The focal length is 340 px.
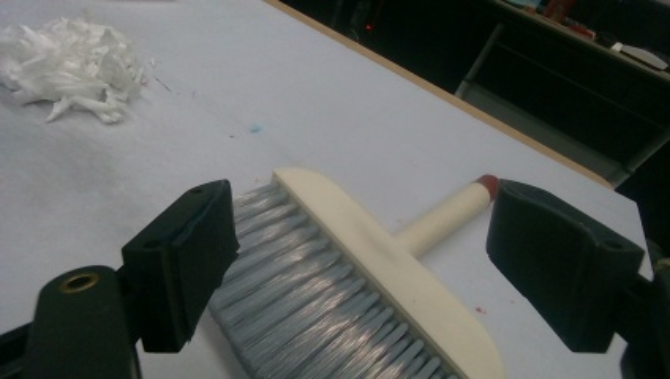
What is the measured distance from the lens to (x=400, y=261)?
0.181 m

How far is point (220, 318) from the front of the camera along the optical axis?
14.6 centimetres

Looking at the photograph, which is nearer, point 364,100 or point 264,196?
point 264,196

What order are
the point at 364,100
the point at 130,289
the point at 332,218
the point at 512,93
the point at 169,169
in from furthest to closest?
the point at 512,93
the point at 364,100
the point at 169,169
the point at 332,218
the point at 130,289

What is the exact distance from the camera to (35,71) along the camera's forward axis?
0.210 metres

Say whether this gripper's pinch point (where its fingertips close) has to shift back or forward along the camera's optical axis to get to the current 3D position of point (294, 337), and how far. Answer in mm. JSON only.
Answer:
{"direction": "forward", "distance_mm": 33}

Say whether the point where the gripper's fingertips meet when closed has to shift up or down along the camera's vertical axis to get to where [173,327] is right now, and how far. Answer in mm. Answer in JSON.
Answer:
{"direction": "down", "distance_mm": 20}

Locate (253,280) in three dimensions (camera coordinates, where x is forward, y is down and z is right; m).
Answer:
(0.160, 0.043, -0.038)

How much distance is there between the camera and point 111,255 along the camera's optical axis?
0.526ft

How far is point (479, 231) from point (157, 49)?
0.323m

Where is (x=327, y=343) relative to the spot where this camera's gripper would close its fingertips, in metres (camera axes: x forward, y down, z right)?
(0.035, 0.060, -0.012)

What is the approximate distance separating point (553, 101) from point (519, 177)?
4.441ft

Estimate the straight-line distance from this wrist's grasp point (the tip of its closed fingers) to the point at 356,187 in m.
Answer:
0.144

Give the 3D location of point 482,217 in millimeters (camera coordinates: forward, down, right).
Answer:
(278, 23, 120)

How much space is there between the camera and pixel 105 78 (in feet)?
0.744

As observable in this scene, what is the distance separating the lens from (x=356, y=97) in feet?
1.220

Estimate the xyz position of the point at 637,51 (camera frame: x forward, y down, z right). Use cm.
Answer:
(104.6, -42.3, 92.9)

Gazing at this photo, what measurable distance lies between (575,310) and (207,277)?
3.09 inches

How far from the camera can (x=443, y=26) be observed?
1.601 meters

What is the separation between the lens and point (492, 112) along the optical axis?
62.73 inches

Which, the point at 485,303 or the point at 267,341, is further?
the point at 485,303

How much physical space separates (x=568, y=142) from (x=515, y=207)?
1.694m

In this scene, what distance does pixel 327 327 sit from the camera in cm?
15.1

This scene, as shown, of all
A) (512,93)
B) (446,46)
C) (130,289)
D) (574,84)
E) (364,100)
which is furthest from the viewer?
(446,46)

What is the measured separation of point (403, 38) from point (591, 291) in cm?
189.5

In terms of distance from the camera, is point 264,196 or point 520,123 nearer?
point 264,196

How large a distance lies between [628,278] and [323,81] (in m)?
0.345
